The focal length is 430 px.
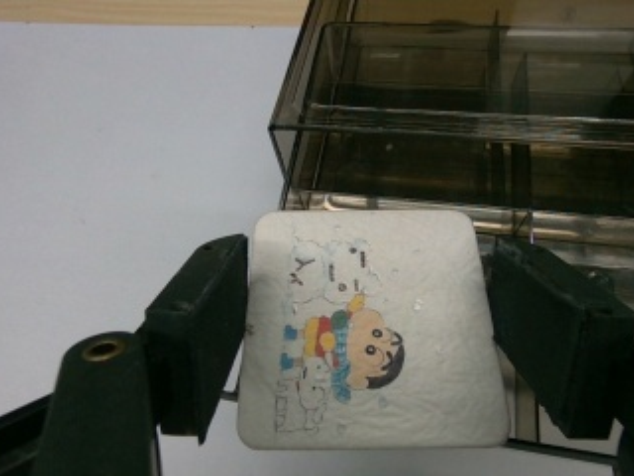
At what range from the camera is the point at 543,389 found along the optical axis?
0.073m

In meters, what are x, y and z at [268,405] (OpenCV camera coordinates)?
(-0.009, 0.032, 0.084)

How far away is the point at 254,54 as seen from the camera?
0.313 m

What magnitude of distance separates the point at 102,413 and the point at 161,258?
0.196 meters

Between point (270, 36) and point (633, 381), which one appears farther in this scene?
point (270, 36)

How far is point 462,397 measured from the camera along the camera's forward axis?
0.268 feet

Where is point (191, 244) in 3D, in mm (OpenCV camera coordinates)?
(-69, 4, 240)

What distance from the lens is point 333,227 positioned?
0.096 metres

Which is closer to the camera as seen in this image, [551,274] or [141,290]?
[551,274]

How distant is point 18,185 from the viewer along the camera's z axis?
278 millimetres

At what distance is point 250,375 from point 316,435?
17 mm

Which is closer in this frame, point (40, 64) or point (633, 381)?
point (633, 381)

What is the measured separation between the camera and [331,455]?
181mm

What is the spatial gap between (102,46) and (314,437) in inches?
14.22

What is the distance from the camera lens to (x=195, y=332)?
0.064 meters

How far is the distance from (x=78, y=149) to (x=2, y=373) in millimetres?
144

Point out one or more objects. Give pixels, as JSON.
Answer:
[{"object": "smoky plastic organiser", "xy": [524, 119]}]

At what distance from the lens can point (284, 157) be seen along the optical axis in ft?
0.464
